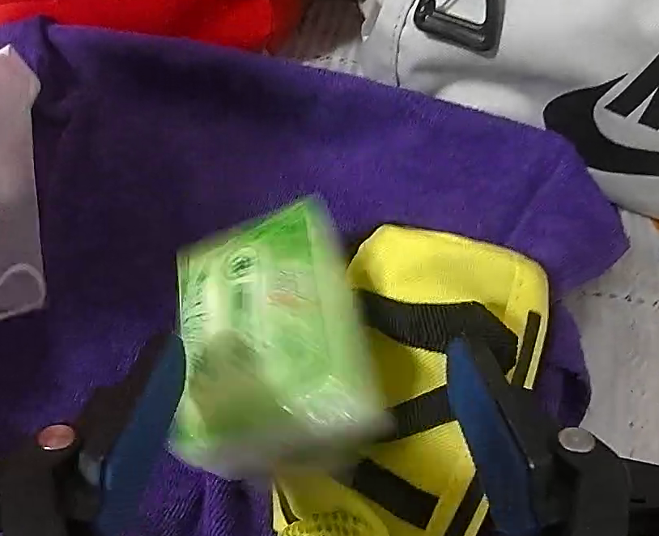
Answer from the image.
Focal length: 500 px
Using depth, how far is the spot at (x=417, y=362) from the spot at (x=299, y=453)? Reply in plain English.
roughly 1.6 inches
the spot at (x=367, y=96) further from lens than the spot at (x=382, y=252)
yes
So which is further, the spot at (x=601, y=247) or the spot at (x=417, y=362)? Reply in plain English.
My answer is the spot at (x=601, y=247).
Estimate the distance from the camera to the spot at (x=483, y=303). Reply in plain English.
Approximately 4.9 inches.
So which is further, the spot at (x=72, y=142) or the spot at (x=299, y=453)? Reply in plain English.
The spot at (x=72, y=142) is farther.
How far is the spot at (x=483, y=303) located from the spot at (x=601, y=247)? Reply in plain English.
My estimate is 2.7 inches.
